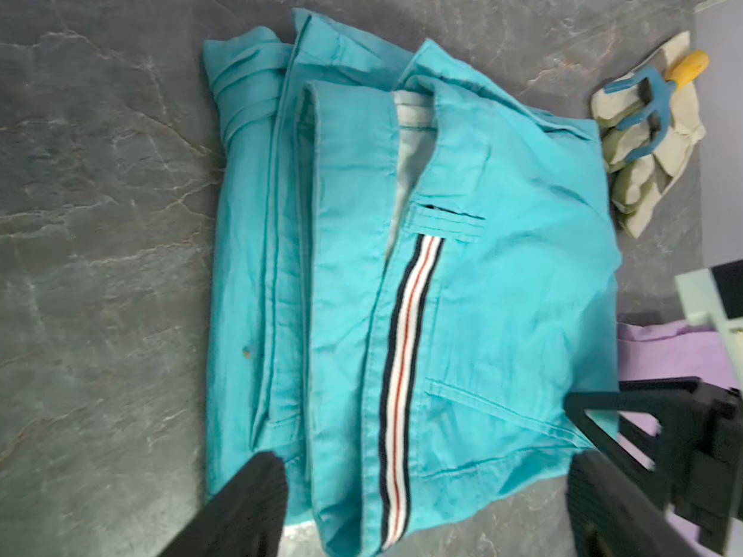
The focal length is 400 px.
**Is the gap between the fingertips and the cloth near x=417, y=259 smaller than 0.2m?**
yes

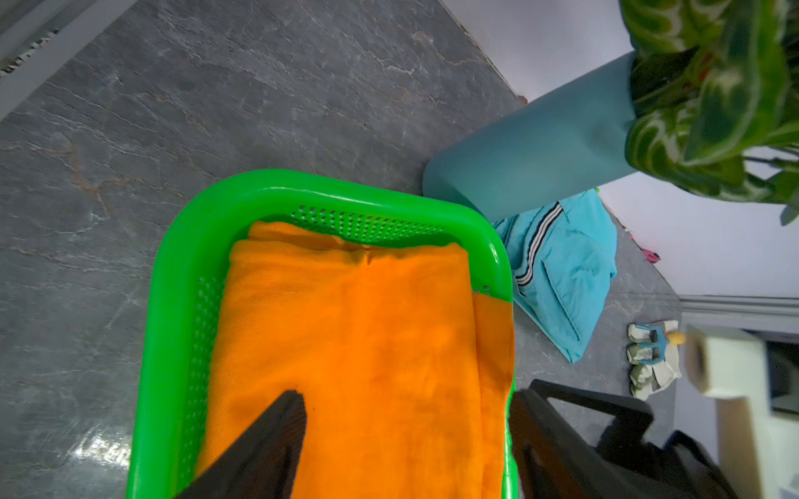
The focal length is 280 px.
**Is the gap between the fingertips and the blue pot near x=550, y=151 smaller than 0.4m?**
yes

